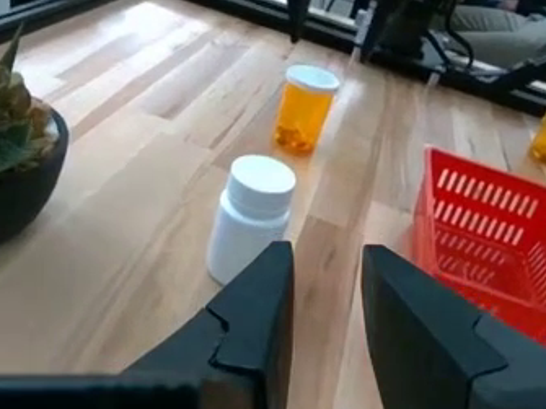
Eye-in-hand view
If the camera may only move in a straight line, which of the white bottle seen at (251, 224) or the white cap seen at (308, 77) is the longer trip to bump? the white cap
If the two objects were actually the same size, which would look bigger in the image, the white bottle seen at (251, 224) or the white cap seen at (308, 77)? the white bottle
